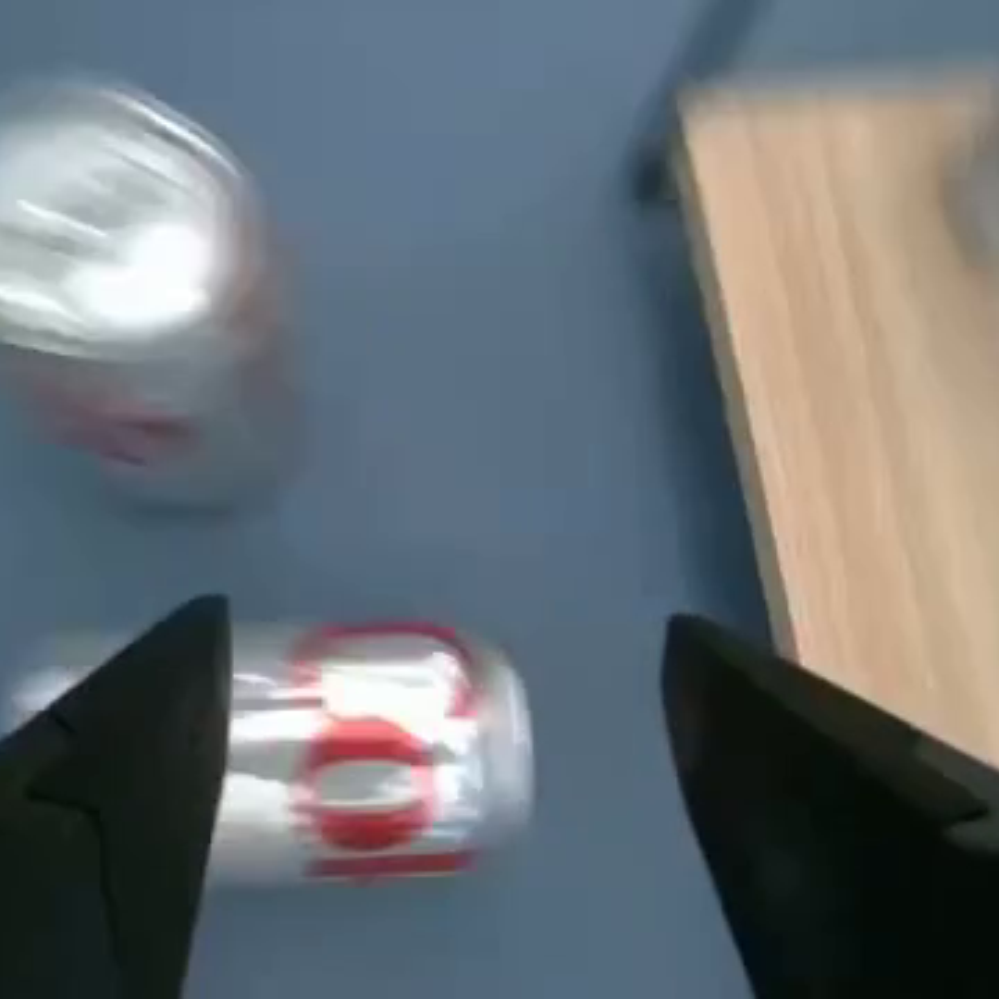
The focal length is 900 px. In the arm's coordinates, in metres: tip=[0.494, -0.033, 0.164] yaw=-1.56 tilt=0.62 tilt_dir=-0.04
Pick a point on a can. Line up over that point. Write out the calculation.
Can: at (342, 750)
Where the gripper would land: (408, 698)
Offset right in the image ~ -0.015 m
Offset up in the image ~ -0.012 m
Image right, in the arm's axes = (cos(yaw), sin(yaw)) = (cos(-1.56), sin(-1.56)) = (0.011, -1.000)
Image up, in the arm's axes = (-sin(yaw), cos(yaw)) = (1.000, 0.011)
Move = offset right * image right + offset up * image up = -0.015 * (0.011, -1.000) + (-0.012) * (1.000, 0.011) = (-0.012, 0.015) m
Target = tip + move = (0.494, -0.033) + (-0.012, 0.015) = (0.482, -0.018) m
Length of the move = sqrt((-0.012)**2 + 0.015**2) = 0.019 m
Already lined up (within 0.02 m)? 0.019 < 0.02, so yes
